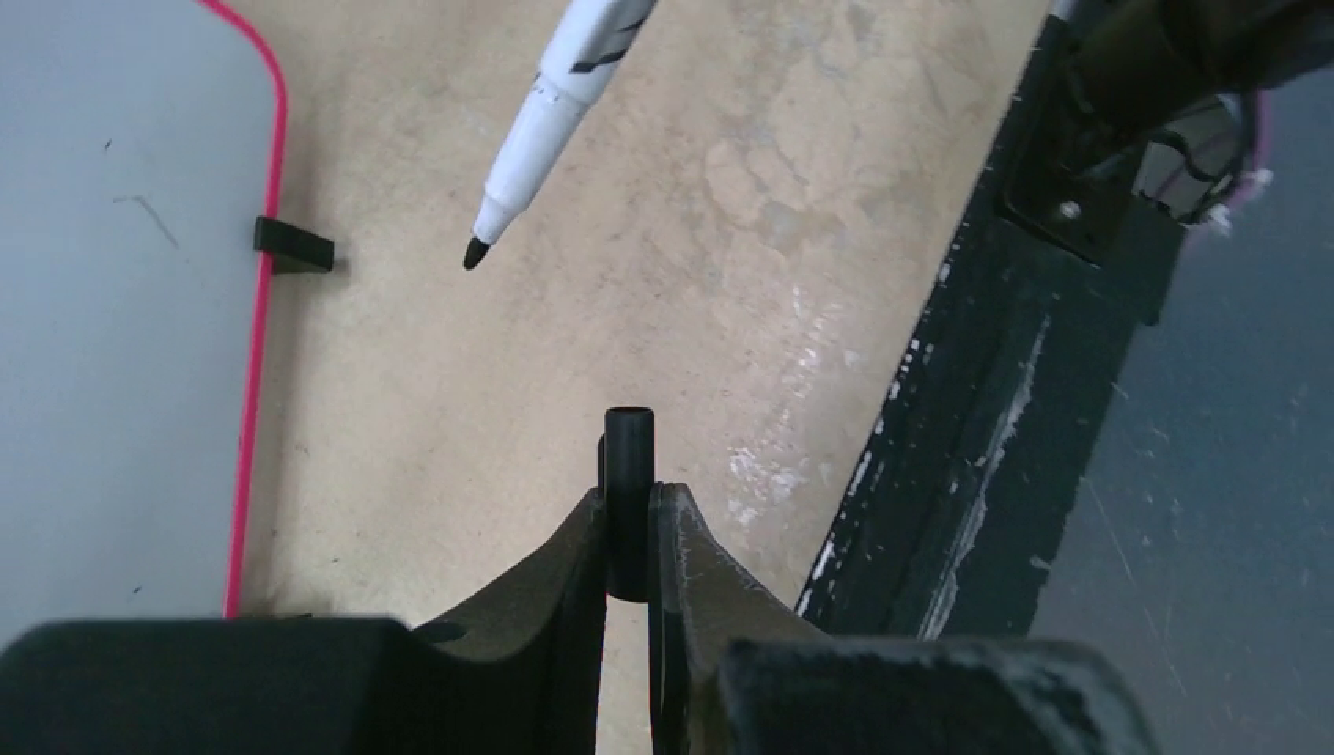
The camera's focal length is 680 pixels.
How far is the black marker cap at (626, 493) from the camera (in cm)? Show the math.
Physical size ≈ 4.0 cm
Endpoints: (626, 408), (626, 600)
Size in the image = 600 - 408 = 192 px
Depth = focal length * physical size / size in the image = 680 * 4.0 / 192 = 14.2 cm
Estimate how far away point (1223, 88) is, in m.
0.288
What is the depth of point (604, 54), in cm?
9.3
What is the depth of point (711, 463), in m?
0.309
